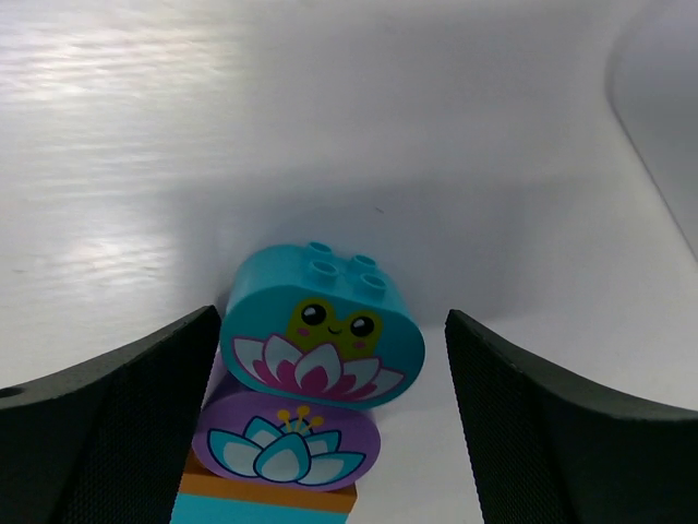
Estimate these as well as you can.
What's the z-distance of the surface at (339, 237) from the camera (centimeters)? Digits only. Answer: 14.8
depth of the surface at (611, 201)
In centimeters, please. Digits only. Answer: 15.4
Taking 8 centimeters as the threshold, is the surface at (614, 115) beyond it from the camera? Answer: yes
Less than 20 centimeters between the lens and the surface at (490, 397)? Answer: yes
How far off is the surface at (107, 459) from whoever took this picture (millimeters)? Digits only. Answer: 83
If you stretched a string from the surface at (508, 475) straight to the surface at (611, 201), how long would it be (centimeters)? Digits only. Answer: 11.1
